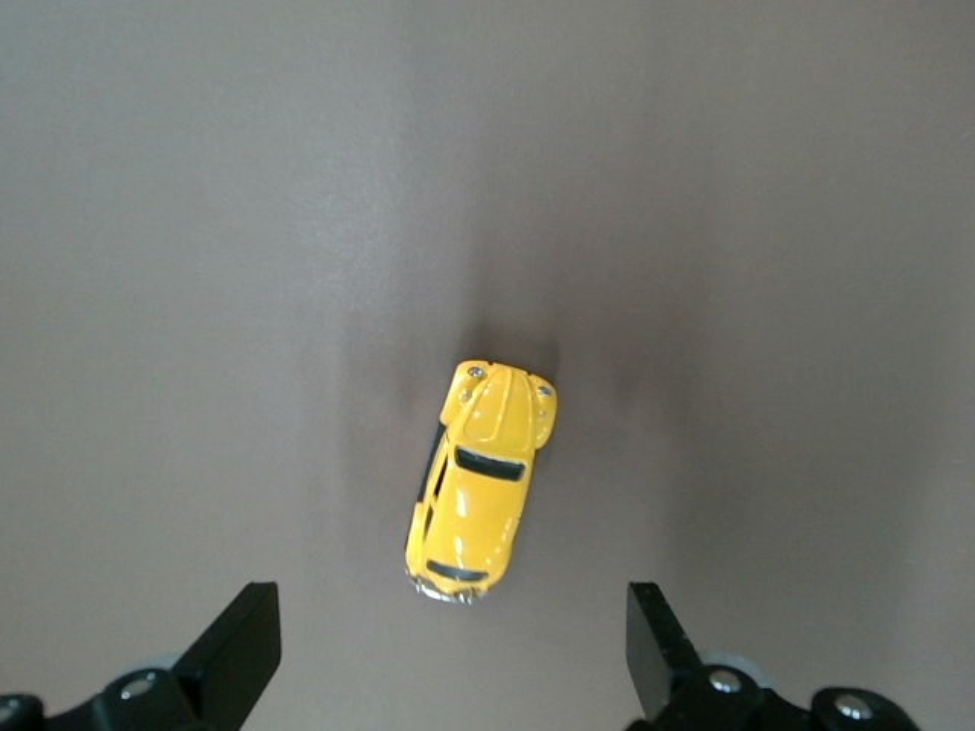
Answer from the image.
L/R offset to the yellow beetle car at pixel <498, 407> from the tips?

Right: 1.3 centimeters

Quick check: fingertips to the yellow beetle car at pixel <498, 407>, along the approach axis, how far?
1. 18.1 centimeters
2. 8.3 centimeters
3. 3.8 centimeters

2

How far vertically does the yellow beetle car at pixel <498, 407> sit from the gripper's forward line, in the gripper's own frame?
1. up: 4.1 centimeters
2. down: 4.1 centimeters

1

